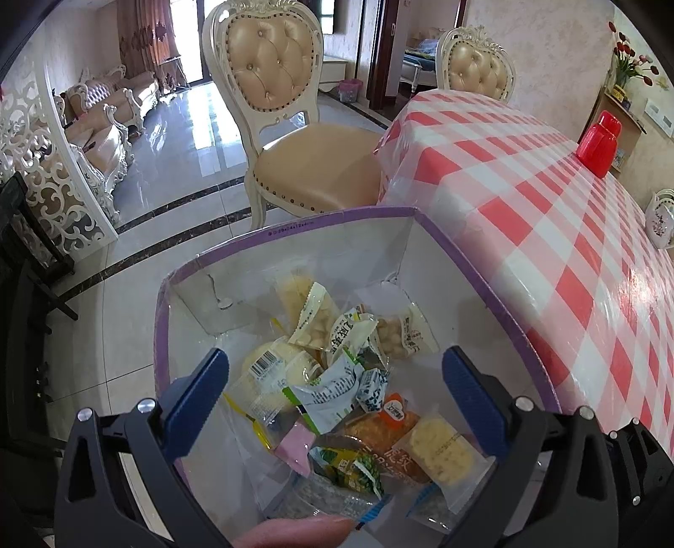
what depth is the point at (419,381) at
Report lengths in centimetres. Digits only.
Answer:
25.3
Where in the image can you see a purple-rimmed white box?
Answer:
(295,224)
is the point at (387,468) behind the point at (158,121) depth-wise
Answer:
no
Where in the image do you see the red-and-white checked cloth, and how far from the camera (in centimetres)?
Answer:
(548,219), 24.1 centimeters
Check whether the camera can see a yellow cake packet.
Answer:
yes
